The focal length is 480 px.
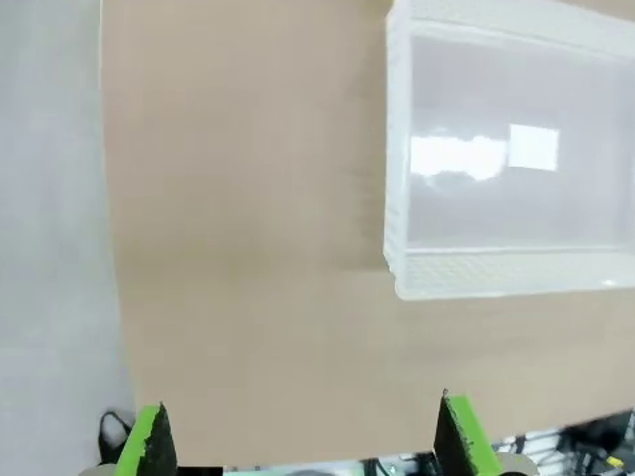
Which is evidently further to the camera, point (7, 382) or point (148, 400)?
point (7, 382)

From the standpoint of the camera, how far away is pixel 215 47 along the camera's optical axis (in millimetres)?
334

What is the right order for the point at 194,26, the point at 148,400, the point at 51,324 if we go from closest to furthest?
1. the point at 194,26
2. the point at 148,400
3. the point at 51,324

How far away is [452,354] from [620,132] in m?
0.265

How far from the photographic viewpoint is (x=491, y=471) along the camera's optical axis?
10.0 cm

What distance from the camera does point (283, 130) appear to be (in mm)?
353

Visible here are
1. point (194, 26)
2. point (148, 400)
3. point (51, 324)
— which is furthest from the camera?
point (51, 324)

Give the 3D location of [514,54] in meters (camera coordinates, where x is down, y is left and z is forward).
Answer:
(-0.155, -0.165, 0.363)

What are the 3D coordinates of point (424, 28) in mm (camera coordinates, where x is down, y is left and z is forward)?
(-164, -85, 350)

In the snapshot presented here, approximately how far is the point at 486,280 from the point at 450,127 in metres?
0.123

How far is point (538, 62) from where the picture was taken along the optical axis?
0.367m

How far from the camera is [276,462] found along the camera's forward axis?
0.411 meters

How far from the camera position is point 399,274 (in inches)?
12.13

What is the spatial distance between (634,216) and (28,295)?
1.229 m

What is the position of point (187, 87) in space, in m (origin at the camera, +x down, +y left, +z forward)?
(-0.112, 0.095, 0.337)

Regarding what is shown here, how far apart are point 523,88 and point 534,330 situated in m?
0.217

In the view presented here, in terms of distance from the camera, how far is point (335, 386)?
401mm

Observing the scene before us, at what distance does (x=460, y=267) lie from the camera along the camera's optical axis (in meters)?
0.364

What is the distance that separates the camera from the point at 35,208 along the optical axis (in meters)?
1.017

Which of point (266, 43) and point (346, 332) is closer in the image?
point (266, 43)

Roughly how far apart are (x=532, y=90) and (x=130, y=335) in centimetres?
39.4

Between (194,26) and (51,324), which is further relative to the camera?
(51,324)

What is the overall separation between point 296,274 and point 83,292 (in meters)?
0.886
